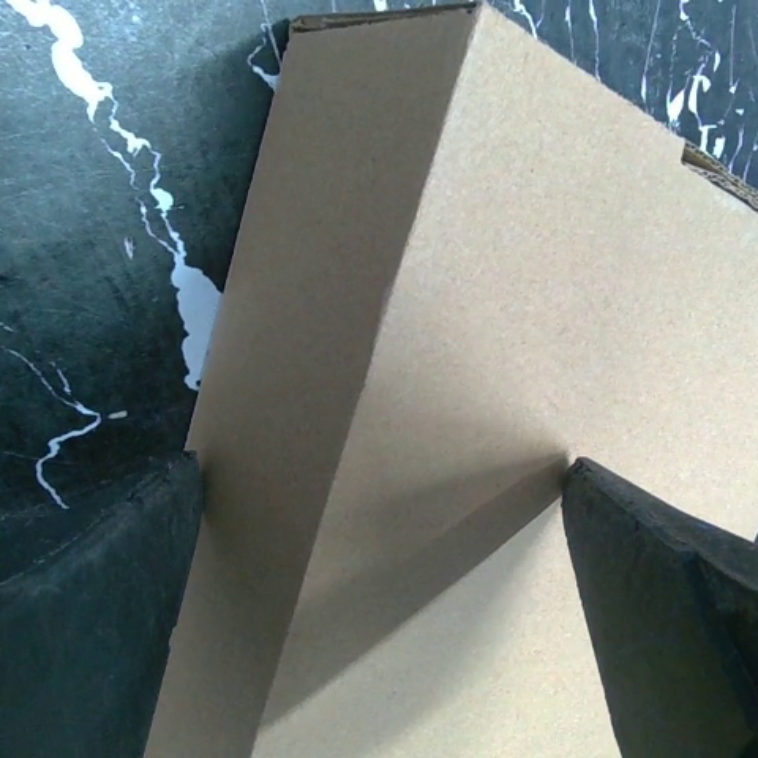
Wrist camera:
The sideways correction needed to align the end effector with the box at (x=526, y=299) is 3 centimetres to the right.
